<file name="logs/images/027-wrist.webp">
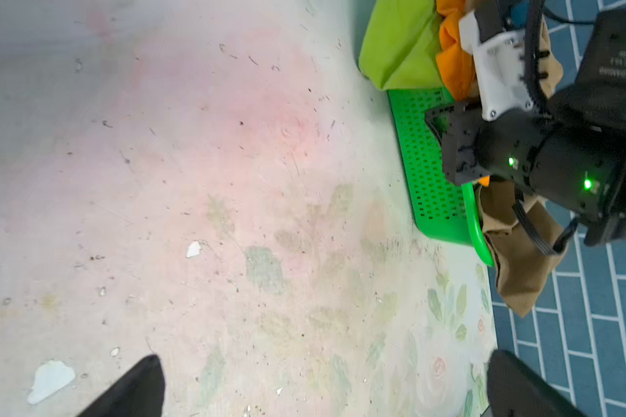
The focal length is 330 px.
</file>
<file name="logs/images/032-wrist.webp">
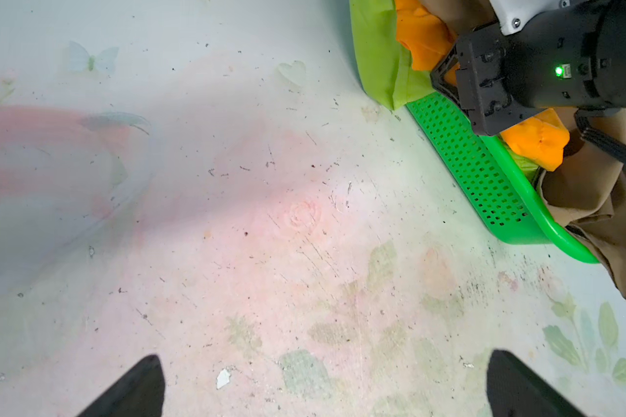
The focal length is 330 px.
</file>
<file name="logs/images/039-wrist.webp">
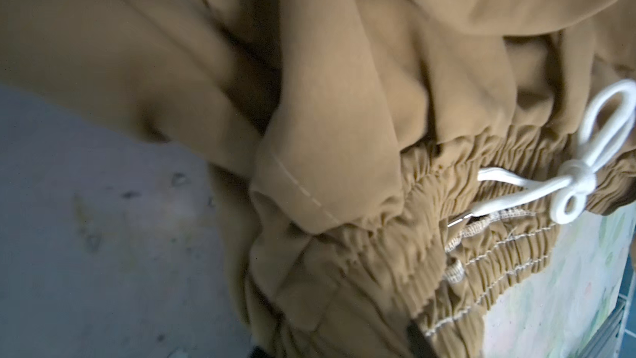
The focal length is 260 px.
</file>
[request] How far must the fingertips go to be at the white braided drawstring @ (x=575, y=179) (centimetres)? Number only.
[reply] 14.6
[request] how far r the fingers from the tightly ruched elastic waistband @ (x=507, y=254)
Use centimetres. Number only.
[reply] 12.5
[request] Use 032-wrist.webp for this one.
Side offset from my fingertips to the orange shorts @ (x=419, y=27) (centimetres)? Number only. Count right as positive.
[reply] 8.2
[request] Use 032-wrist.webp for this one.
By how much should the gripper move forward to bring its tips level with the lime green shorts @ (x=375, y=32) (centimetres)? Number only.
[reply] 30.8
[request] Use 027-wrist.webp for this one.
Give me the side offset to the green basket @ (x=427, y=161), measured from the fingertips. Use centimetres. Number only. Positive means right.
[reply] 13.7
